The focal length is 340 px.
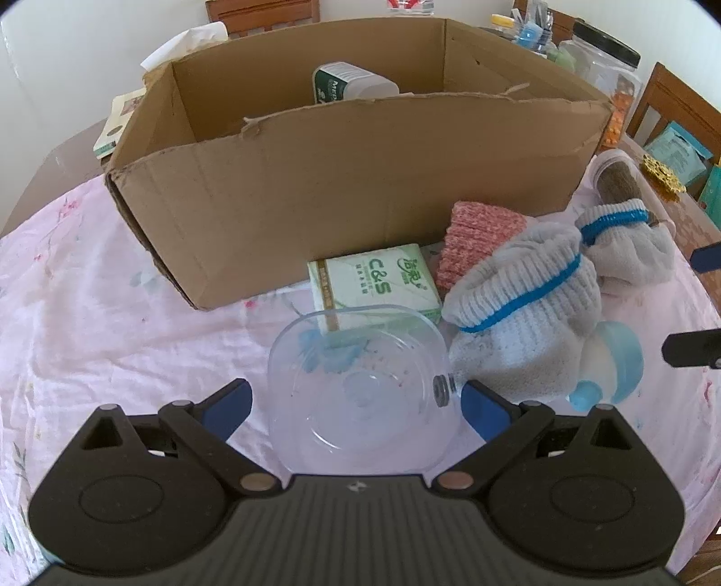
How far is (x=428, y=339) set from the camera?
161 millimetres

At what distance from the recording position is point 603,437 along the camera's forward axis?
72 mm

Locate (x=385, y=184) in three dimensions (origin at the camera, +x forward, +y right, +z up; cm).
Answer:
(15.2, 1.4, 5.6)

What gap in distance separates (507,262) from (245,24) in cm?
122.1

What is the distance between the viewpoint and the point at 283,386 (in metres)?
0.163

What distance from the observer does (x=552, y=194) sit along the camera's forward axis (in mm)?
205

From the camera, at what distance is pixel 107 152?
0.320 metres

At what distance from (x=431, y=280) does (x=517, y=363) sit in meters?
0.065

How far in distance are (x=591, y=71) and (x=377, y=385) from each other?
40.3cm

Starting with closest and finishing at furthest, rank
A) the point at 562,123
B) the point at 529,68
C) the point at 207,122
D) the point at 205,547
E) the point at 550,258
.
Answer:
1. the point at 205,547
2. the point at 550,258
3. the point at 562,123
4. the point at 529,68
5. the point at 207,122

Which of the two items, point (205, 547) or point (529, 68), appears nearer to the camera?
point (205, 547)

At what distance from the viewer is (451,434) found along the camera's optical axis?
149mm

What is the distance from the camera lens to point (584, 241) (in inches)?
7.66

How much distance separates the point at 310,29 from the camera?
23.3 cm

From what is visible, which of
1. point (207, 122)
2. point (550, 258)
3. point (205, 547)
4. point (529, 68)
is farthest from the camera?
point (207, 122)

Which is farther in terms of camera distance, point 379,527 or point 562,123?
point 562,123

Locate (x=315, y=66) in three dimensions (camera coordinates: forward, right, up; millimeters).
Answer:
(267, -40, 231)

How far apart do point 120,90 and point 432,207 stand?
1.339 metres

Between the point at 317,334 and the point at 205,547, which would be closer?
the point at 205,547

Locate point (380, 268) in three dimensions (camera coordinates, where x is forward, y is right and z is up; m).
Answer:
(0.176, 0.013, 0.018)

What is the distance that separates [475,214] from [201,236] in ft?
0.457

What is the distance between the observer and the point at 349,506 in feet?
0.165

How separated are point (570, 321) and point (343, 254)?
0.404ft
